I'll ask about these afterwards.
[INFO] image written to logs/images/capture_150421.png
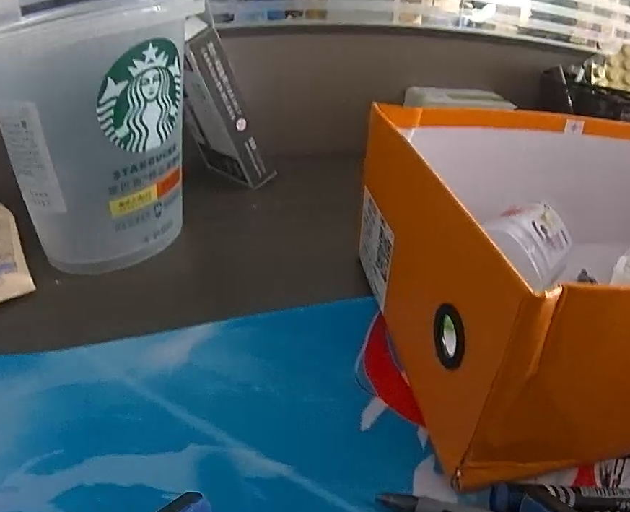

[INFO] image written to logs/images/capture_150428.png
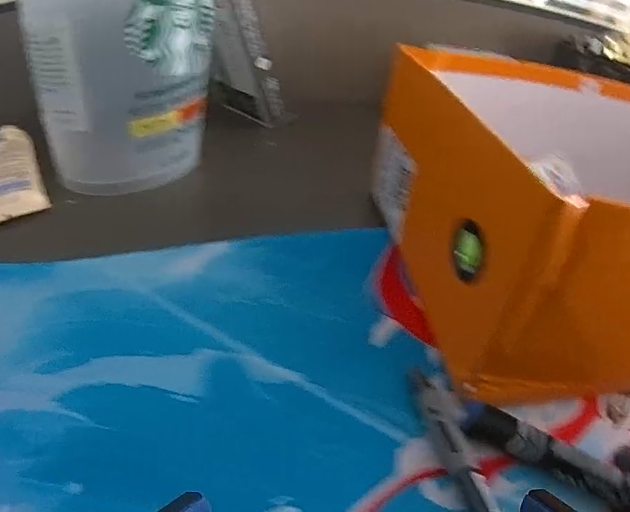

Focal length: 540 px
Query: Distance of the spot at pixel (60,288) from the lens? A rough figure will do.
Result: 264 mm.
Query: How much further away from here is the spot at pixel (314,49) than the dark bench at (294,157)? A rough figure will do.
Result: 83 mm.
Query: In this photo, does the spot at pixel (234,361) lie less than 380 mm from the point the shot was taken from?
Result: Yes.
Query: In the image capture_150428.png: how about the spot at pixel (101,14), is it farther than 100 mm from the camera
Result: Yes.
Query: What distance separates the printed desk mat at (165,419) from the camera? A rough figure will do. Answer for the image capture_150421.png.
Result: 237 mm.
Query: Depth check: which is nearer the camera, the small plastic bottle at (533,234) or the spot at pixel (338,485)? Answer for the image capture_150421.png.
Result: The spot at pixel (338,485).
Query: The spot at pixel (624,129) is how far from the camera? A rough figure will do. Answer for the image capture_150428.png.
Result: 350 mm.
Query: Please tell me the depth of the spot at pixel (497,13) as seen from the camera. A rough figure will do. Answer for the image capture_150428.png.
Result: 485 mm.
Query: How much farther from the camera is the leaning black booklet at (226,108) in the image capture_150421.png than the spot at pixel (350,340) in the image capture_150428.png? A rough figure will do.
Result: 158 mm.
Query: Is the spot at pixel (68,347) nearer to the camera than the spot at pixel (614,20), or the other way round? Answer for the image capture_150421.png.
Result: The spot at pixel (68,347).
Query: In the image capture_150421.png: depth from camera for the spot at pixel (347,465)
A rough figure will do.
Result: 214 mm.
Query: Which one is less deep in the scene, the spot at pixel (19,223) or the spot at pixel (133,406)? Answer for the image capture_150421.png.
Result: The spot at pixel (133,406).
